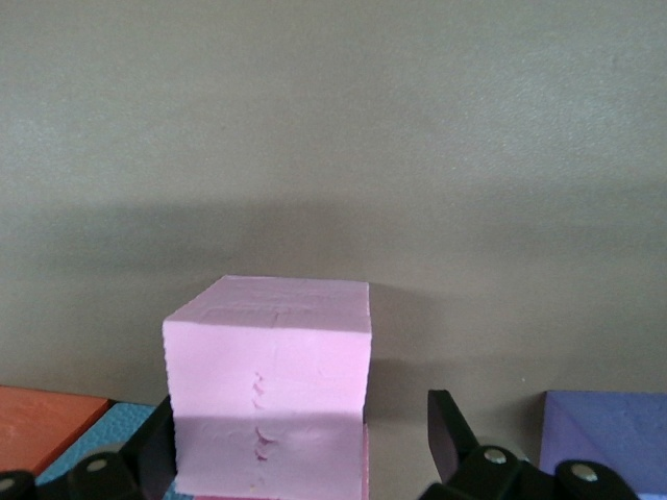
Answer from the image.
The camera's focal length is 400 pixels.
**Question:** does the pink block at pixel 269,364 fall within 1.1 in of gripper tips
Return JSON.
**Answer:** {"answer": false}

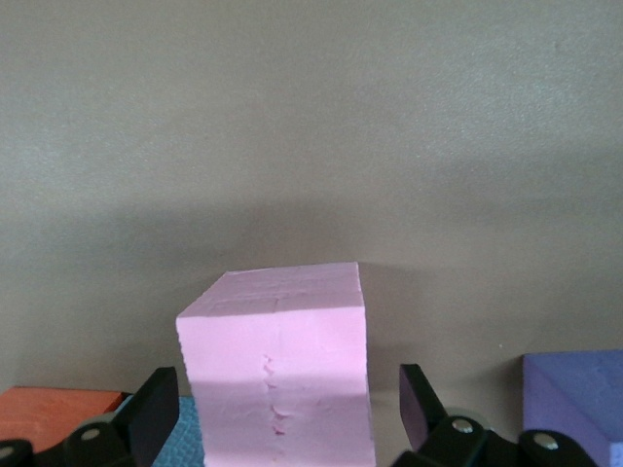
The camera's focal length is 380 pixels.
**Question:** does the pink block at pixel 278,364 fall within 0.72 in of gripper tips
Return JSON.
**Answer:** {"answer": false}

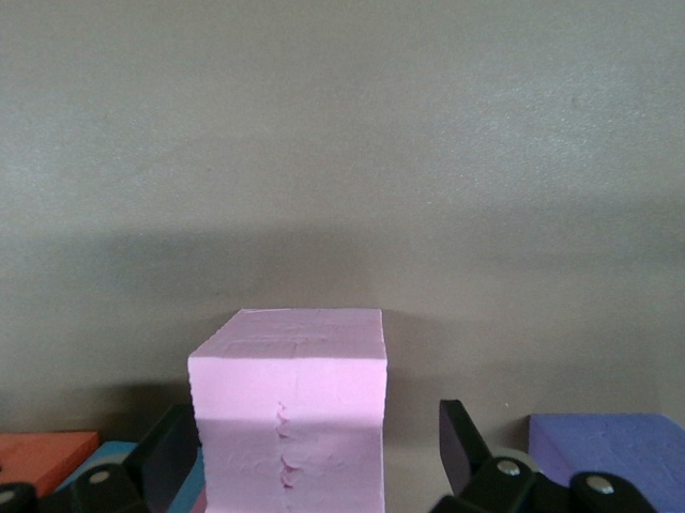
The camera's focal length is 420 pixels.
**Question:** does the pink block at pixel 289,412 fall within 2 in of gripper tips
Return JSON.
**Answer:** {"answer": true}

